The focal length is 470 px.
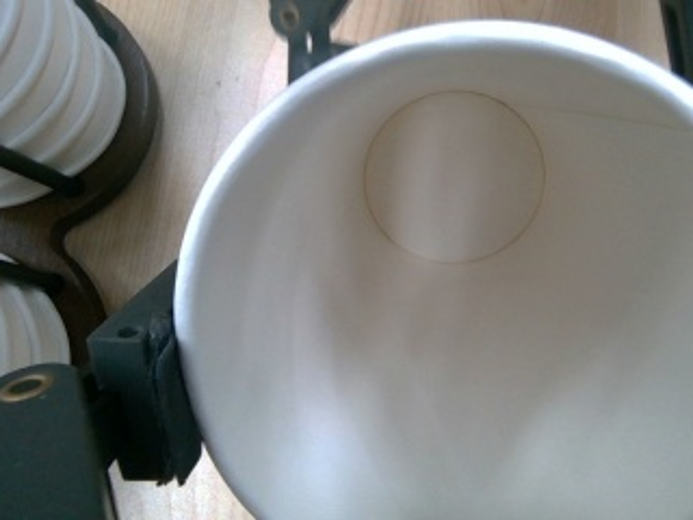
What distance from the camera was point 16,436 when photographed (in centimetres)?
4.8

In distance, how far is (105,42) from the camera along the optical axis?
0.192 m

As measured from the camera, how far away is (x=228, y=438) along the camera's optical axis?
0.066 m

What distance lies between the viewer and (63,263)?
0.607 ft

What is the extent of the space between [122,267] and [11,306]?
4.4cm

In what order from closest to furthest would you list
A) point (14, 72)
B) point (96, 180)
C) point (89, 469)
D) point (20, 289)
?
point (89, 469)
point (14, 72)
point (20, 289)
point (96, 180)

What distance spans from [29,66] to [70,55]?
0.018m

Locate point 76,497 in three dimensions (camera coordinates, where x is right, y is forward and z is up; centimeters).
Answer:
(-2.3, 4.2, -2.0)

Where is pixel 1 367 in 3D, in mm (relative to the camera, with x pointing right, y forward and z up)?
(-100, 145, -31)

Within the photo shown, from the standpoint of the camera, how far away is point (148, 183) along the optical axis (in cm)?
20.1

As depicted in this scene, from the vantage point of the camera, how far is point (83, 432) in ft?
0.160

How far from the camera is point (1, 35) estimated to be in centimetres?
13.6

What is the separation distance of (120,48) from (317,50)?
0.436ft

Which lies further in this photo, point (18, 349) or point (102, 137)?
point (102, 137)

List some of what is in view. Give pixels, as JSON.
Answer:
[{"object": "cup", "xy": [492, 271]}]

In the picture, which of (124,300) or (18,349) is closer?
(18,349)

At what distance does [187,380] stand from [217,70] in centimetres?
18.0

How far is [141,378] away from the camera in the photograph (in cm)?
5.7
